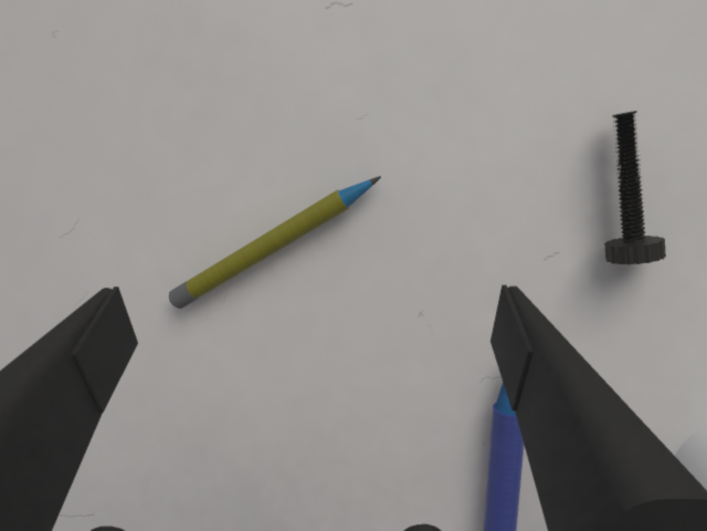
Q: distance between the marker at column 504, row 468 and the point at column 664, row 135? Answer: 14.1 cm
Find out if the marker at column 504, row 468 is farther than 40 cm from the camera Answer: no
Could you tell me how far apart the pen at column 268, row 243 and the bolt at column 631, row 202 really are? Answer: 13.5 cm
How far does the pen at column 268, row 243 lie from the point of view of this shot? Answer: 19.9 cm
Distance from camera: which is greater, the point at column 67, row 175 or the bolt at column 631, row 202? Answer: the point at column 67, row 175
Where along the depth axis is the point at column 664, row 135, counting from the camera? Answer: 18.0 cm
